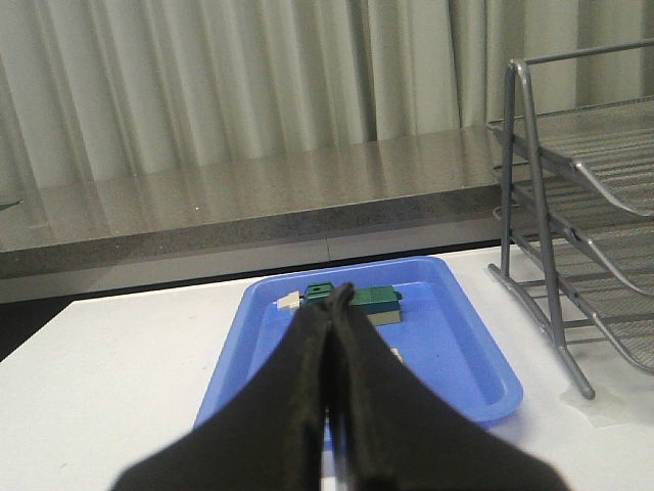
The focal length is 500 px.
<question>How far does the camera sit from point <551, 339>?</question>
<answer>0.468 m</answer>
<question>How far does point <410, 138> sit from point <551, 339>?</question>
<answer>0.878 m</answer>
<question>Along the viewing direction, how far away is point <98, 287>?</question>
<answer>0.799 m</answer>
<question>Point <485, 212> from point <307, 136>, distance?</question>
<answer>0.708 m</answer>
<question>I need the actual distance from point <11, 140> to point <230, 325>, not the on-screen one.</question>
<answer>0.994 m</answer>
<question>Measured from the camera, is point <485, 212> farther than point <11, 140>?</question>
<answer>nope</answer>
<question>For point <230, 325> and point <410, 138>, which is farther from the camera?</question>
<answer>point <410, 138></answer>
